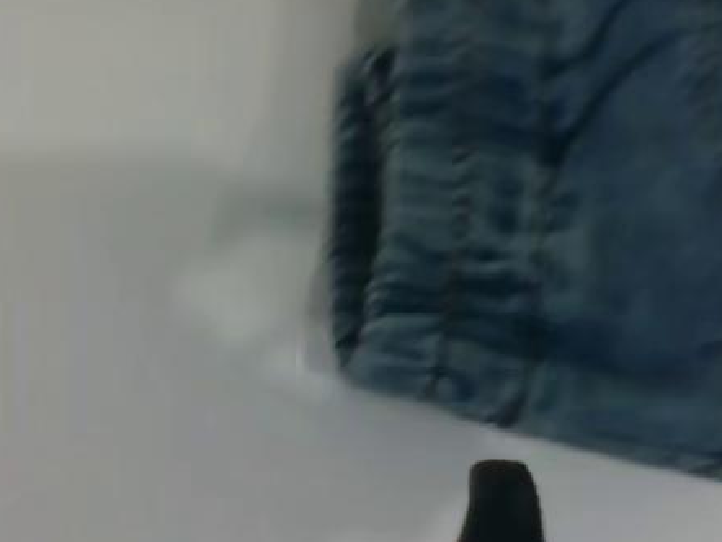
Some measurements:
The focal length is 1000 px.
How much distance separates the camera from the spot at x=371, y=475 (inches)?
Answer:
10.9
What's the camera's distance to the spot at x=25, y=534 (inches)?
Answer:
9.9
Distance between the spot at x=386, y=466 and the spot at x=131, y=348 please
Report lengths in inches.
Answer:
3.0
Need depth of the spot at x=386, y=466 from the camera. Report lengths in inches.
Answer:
10.9
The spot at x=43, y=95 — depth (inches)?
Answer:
10.5
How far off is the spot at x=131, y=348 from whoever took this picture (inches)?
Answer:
10.4
